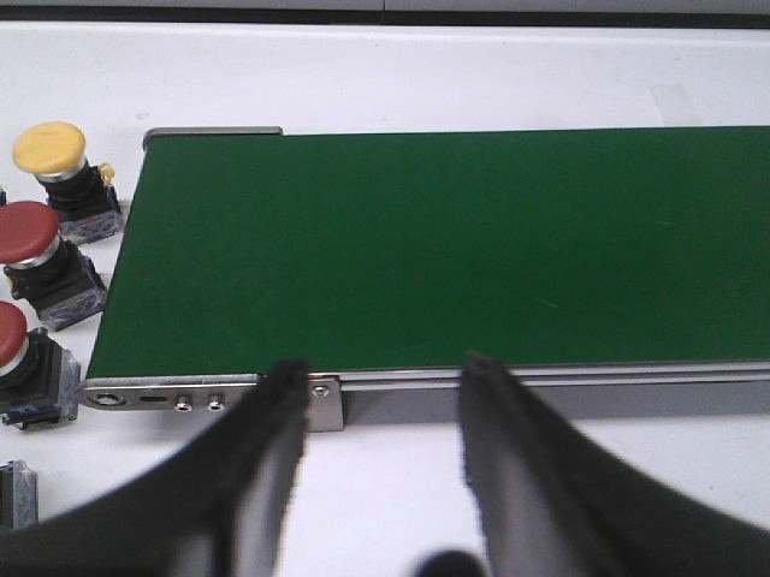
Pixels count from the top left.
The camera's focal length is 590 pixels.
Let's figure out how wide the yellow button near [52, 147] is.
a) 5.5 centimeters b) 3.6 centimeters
b)
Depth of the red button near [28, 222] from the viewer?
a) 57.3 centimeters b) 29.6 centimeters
b)
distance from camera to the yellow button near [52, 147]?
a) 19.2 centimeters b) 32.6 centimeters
b)
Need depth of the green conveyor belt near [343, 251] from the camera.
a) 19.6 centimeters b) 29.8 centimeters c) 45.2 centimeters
b)
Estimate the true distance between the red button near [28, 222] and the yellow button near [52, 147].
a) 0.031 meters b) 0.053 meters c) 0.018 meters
b)
